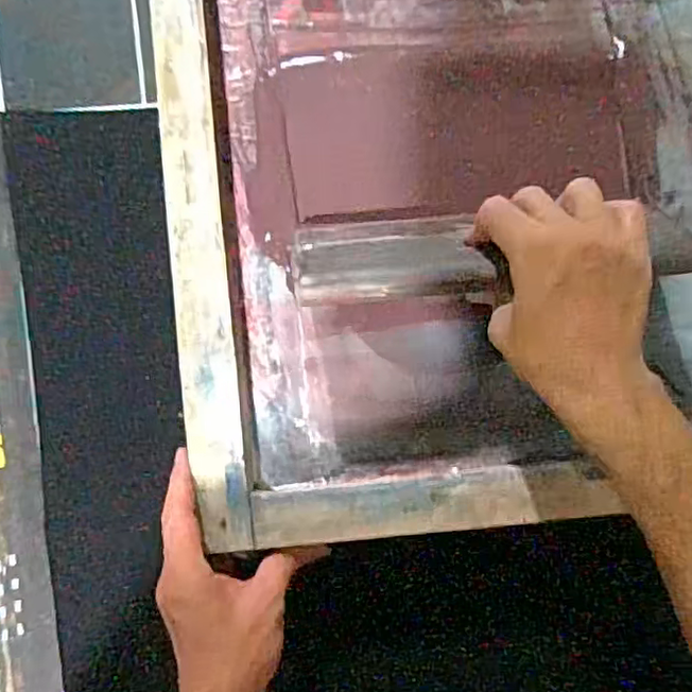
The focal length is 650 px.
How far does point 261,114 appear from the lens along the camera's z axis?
1.647ft

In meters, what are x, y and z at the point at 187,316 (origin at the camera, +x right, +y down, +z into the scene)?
(-0.101, -0.014, 0.440)

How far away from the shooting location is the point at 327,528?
16.25 inches

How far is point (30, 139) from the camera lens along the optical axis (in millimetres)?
518

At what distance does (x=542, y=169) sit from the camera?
0.490 meters

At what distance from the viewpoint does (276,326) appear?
473 mm

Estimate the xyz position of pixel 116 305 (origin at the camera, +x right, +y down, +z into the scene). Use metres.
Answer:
(-0.175, -0.026, 0.532)

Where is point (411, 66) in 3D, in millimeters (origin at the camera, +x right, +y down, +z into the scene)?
(50, -196, 506)

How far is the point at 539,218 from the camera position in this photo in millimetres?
358

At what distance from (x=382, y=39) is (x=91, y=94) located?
215mm

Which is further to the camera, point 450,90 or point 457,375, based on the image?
point 450,90

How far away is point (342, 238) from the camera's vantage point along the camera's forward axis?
440 millimetres

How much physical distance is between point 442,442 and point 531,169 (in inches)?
8.26

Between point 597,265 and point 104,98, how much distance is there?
1.241ft

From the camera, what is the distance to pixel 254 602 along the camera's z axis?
0.386m

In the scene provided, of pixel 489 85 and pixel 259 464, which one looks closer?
pixel 259 464

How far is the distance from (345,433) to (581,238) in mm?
205

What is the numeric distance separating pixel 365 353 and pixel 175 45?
23.7 cm

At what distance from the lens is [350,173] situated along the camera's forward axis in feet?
1.627

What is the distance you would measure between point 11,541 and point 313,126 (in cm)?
37.8
